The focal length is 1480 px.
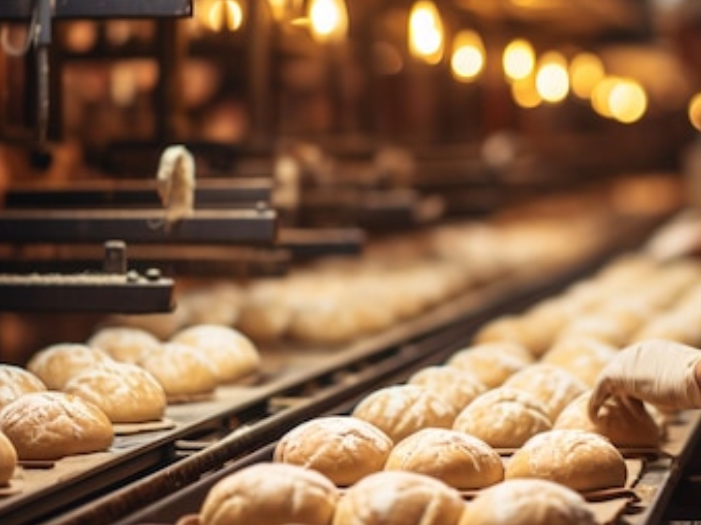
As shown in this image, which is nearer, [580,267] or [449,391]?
[449,391]

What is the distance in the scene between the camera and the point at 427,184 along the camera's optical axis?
23.5 ft

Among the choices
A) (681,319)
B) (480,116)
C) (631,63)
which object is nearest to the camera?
(681,319)

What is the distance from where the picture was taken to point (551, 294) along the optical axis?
646 centimetres

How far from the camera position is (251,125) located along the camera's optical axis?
489cm

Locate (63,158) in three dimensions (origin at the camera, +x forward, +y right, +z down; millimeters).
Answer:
(4545, -870, -318)

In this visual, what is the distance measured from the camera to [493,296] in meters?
6.19

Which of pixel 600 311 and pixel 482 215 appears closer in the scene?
pixel 600 311

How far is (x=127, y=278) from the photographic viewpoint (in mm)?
3189

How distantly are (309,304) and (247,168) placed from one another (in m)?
0.53

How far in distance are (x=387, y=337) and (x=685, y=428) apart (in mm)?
1602

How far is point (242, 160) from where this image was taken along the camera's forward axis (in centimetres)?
465

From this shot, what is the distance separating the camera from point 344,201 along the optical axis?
5194 mm

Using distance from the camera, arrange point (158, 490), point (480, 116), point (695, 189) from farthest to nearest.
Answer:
point (480, 116) → point (695, 189) → point (158, 490)

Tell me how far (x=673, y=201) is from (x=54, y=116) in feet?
39.0

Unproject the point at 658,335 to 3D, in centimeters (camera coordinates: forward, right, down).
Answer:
(420, 88, 21)

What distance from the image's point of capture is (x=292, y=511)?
2.24 m

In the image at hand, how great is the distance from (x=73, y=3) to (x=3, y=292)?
633mm

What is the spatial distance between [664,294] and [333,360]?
2.01 meters

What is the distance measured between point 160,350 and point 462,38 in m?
3.49

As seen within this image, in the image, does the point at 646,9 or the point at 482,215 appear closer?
the point at 482,215

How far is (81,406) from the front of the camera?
9.14 feet

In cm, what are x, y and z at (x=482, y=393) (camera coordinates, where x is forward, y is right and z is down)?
(331, 30, 29)
